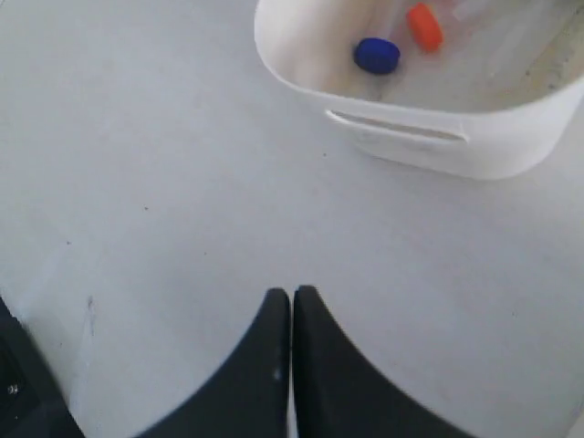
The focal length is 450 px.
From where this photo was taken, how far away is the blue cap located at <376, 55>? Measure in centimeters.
Roughly 34.4cm.
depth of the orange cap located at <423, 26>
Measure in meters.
The depth is 0.348m.
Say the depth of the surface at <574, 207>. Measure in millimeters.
It's about 294mm away.
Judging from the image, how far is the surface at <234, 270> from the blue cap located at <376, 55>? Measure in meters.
Just about 0.208m.
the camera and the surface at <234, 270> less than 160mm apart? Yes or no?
no
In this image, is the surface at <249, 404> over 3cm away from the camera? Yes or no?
yes
